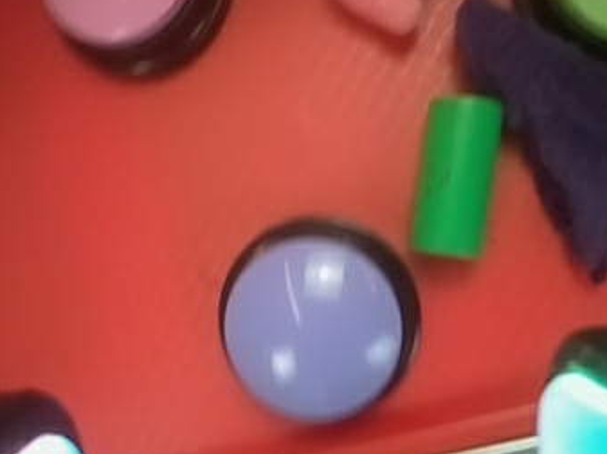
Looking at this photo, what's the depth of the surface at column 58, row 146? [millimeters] 291 millimeters
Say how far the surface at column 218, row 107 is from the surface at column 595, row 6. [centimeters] 16.3 centimeters
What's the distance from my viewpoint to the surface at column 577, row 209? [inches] 9.2 inches
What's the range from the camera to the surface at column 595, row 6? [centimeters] 21.6 centimeters
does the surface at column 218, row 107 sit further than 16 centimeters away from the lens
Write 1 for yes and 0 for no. 1
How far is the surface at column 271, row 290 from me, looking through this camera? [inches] 9.3 inches
